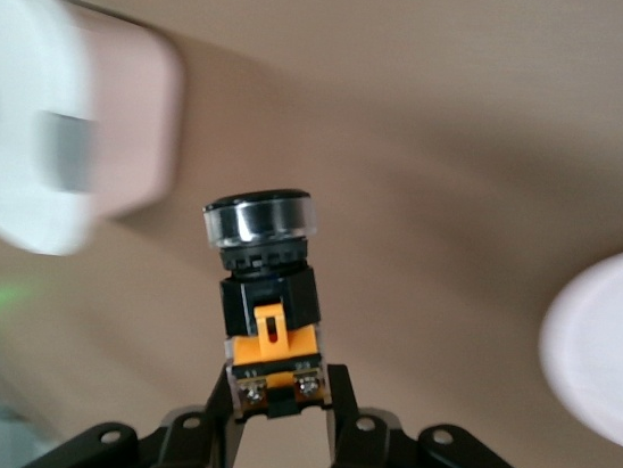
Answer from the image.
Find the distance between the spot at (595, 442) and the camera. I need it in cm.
38.4 cm.

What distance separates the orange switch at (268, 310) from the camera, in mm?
127 mm.

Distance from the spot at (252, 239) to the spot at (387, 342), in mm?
350 mm.

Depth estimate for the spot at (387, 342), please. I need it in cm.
44.8 cm.

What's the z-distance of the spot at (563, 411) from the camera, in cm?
38.9 cm.

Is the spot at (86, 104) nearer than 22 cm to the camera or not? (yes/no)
No.

